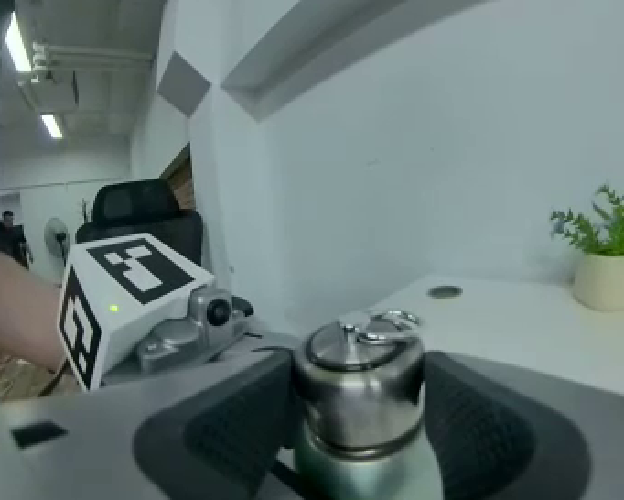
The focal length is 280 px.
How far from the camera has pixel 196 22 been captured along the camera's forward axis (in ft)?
2.923

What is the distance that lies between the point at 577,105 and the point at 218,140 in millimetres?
1093

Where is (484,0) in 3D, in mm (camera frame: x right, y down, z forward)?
(329, -492, 350)

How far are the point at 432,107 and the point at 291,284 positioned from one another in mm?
811

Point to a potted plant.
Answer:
[623,257]

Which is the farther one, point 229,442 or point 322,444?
point 322,444

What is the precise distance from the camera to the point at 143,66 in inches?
96.20

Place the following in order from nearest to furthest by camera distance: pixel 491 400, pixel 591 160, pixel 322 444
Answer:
pixel 491 400
pixel 322 444
pixel 591 160

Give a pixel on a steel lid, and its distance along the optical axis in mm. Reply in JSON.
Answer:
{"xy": [361, 391], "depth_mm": 100}

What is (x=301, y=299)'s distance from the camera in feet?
3.495

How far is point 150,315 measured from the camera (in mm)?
138

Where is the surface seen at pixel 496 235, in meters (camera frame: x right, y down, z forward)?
(0.360, -0.022, 0.467)

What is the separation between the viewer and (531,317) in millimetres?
314

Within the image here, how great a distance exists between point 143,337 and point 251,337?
0.070 m

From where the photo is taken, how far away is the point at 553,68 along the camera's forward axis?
0.304 meters

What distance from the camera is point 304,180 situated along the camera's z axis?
904mm

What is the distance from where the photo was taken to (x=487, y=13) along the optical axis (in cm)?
35.5

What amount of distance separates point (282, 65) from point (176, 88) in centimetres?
55.3

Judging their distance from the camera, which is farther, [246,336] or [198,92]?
[198,92]
